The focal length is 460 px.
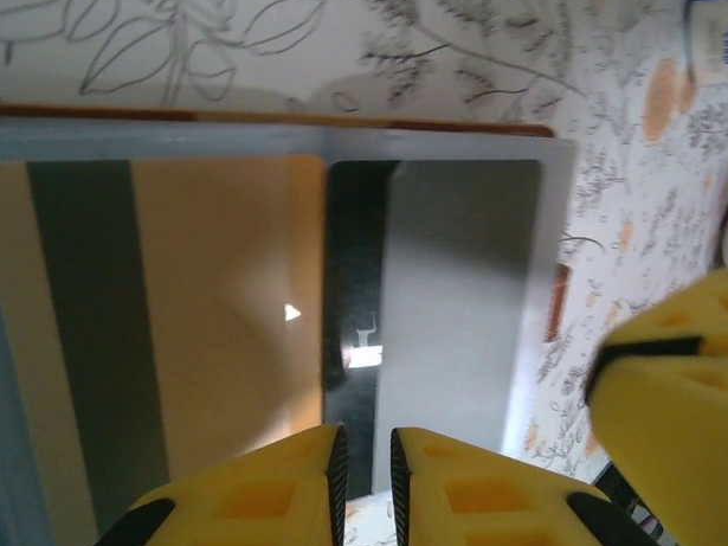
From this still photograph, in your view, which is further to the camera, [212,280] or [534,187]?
[534,187]

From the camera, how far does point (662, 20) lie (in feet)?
0.673

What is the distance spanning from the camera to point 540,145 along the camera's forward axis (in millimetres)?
112

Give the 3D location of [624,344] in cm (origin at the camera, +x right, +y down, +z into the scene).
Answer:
(4.6, 1.3, 8.1)

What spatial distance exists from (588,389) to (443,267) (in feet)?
0.133

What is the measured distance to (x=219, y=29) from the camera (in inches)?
3.25

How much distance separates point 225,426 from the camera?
90 mm

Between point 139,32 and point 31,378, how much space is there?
57mm

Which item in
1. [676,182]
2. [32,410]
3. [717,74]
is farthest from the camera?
[676,182]

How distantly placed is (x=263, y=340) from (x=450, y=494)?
0.149 ft

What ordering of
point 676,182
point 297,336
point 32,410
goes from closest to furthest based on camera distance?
1. point 32,410
2. point 297,336
3. point 676,182

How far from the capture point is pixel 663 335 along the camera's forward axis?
3.13 inches

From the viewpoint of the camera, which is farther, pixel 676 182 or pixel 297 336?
pixel 676 182

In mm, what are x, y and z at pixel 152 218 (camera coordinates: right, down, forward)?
(-34, -9, 73)

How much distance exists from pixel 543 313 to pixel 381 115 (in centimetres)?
6.9

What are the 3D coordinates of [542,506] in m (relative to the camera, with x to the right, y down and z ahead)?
(0.024, 0.031, 0.060)

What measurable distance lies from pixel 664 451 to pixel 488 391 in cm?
5.9

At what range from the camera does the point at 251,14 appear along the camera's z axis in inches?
3.37

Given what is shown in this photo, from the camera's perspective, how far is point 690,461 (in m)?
0.065

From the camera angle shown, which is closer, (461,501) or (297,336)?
(461,501)

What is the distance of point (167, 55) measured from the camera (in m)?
0.078

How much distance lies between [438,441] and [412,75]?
87 mm

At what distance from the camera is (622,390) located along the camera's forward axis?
0.245 feet
